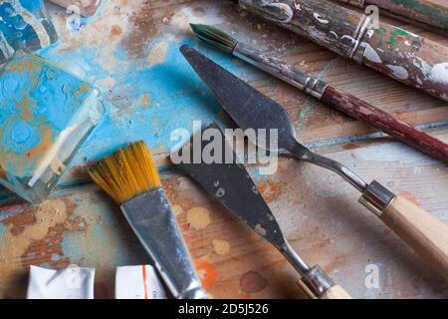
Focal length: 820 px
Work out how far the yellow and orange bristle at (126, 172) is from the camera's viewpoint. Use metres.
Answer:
0.387 m
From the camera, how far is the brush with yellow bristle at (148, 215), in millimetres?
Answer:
381 mm
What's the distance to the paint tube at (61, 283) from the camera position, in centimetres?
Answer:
36.9 cm
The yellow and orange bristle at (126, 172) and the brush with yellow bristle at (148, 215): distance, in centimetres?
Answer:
2.3 cm
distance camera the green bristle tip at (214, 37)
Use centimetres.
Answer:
42.0 cm
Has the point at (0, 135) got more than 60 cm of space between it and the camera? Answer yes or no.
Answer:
No
